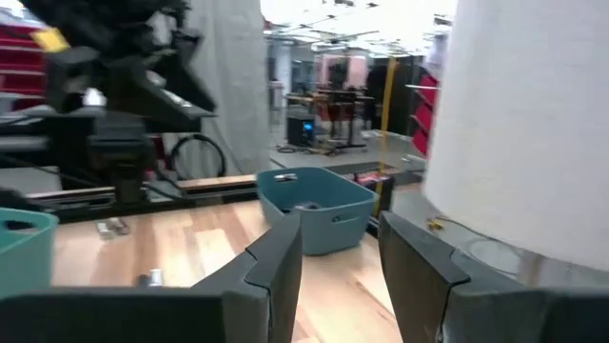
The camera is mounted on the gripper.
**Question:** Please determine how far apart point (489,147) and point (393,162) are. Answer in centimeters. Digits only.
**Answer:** 411.1

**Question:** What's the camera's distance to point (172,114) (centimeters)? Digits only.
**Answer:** 30.0

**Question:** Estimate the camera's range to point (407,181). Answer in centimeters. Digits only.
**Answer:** 369.3

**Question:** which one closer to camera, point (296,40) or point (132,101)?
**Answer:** point (132,101)

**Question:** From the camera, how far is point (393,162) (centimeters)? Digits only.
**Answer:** 413.4

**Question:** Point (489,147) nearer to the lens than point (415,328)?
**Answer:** No

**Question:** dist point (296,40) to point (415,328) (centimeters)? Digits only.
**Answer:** 500.9

